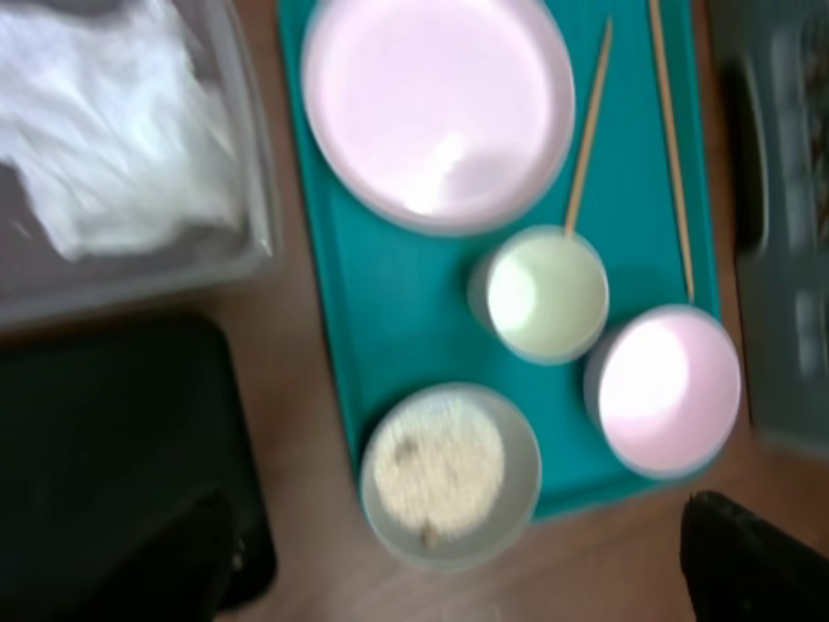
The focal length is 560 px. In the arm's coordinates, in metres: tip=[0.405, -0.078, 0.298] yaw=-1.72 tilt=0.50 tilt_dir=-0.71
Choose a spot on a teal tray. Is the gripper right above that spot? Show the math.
Teal tray: pixel (411, 342)
Going straight down, the gripper lands at: (337, 344)
Error right in the picture ≈ 0.052 m
Error up in the picture ≈ 0.000 m
Picture right, in the arm's axes = (cos(yaw), sin(yaw)) = (cos(-1.72), sin(-1.72)) = (-0.149, -0.989)
Picture up, in the arm's axes = (-sin(yaw), cos(yaw)) = (0.989, -0.149)
Move = error right × picture right + error up × picture up = 0.052 × (-0.149, -0.989) + 0.000 × (0.989, -0.149) = (-0.008, -0.051) m
Target = tip + move = (0.405, -0.078) + (-0.008, -0.051) = (0.397, -0.129) m
Distance to move = √((-0.008)² + (-0.051)²) = 0.052 m
Lined up (within 0.02 m)? 0.052 ≥ 0.02, so no
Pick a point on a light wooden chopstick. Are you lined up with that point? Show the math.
Light wooden chopstick: pixel (676, 171)
Going straight down, the gripper lands at: (337, 344)
Error right in the picture ≈ 0.262 m
Error up in the picture ≈ 0.133 m
Picture right, in the arm's axes = (cos(yaw), sin(yaw)) = (cos(-1.72), sin(-1.72)) = (-0.149, -0.989)
Picture up, in the arm's axes = (-sin(yaw), cos(yaw)) = (0.989, -0.149)
Move = error right × picture right + error up × picture up = 0.262 × (-0.149, -0.989) + 0.133 × (0.989, -0.149) = (0.092, -0.279) m
Target = tip + move = (0.405, -0.078) + (0.092, -0.279) = (0.497, -0.357) m
Distance to move = √(0.092² + (-0.279)²) = 0.294 m
Lined up (within 0.02 m)? 0.294 ≥ 0.02, so no
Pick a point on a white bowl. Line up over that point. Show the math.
White bowl: pixel (437, 83)
Going straight down, the gripper lands at: (337, 344)
Error right in the picture ≈ 0.067 m
Error up in the picture ≈ 0.181 m
Picture right, in the arm's axes = (cos(yaw), sin(yaw)) = (cos(-1.72), sin(-1.72)) = (-0.149, -0.989)
Picture up, in the arm's axes = (-sin(yaw), cos(yaw)) = (0.989, -0.149)
Move = error right × picture right + error up × picture up = 0.067 × (-0.149, -0.989) + 0.181 × (0.989, -0.149) = (0.169, -0.093) m
Target = tip + move = (0.405, -0.078) + (0.169, -0.093) = (0.574, -0.171) m
Distance to move = √(0.169² + (-0.093)²) = 0.193 m
Lined up before moving (within 0.02 m)? 0.193 ≥ 0.02, so no
